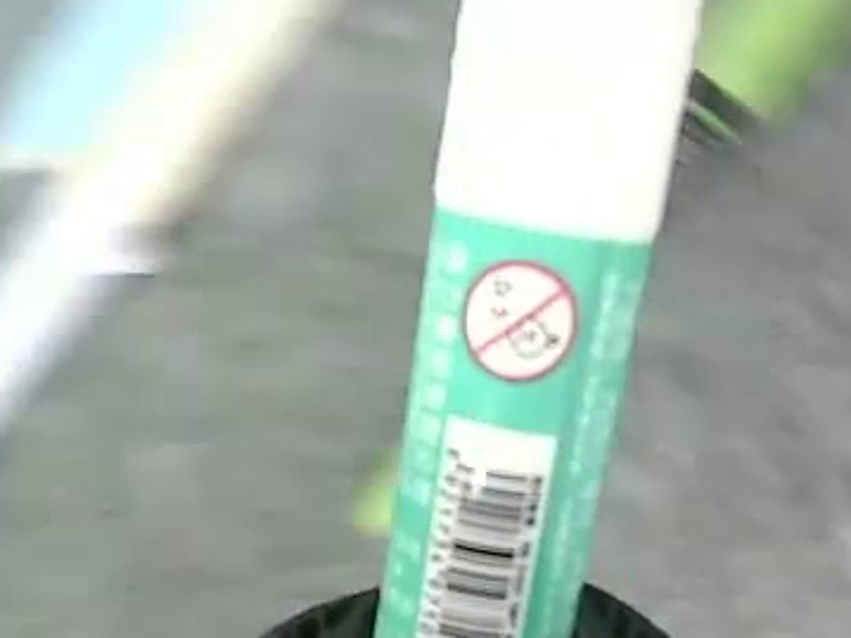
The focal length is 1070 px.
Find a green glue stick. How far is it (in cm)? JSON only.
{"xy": [577, 27], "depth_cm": 9.2}
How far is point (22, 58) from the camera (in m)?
0.186
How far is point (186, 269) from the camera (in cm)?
19.6
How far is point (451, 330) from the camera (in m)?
0.103
